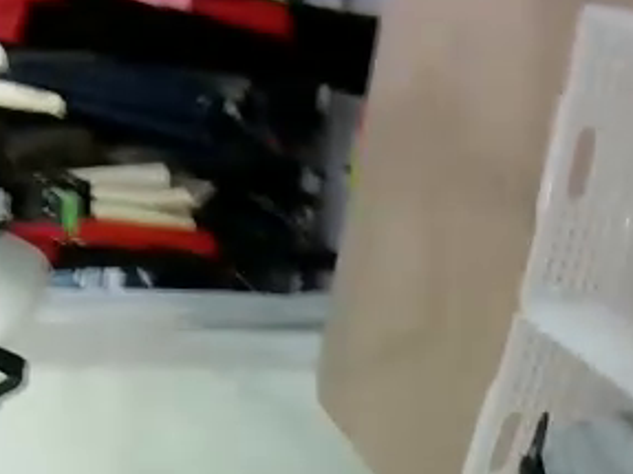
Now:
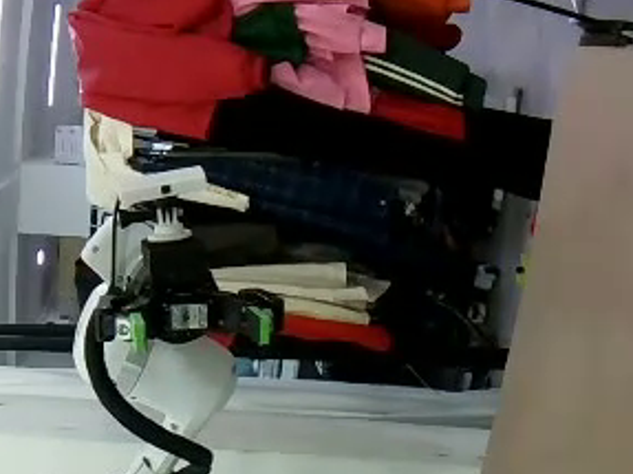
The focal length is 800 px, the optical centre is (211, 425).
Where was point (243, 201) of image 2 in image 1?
[56, 103]
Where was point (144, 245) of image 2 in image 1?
out of view
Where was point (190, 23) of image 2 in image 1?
out of view
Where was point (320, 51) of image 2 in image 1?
out of view
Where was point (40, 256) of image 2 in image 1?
out of view
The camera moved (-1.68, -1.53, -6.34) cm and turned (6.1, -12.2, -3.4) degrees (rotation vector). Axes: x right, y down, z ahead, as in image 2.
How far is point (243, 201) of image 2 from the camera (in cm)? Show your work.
Same point in image 1: (56, 103)
Lens distortion: too large to triangulate
Estimated depth ≈ 179.7 cm
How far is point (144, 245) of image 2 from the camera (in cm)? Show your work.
Same point in image 1: out of view, so can't triangulate
Estimated depth ≈ 67.8 cm
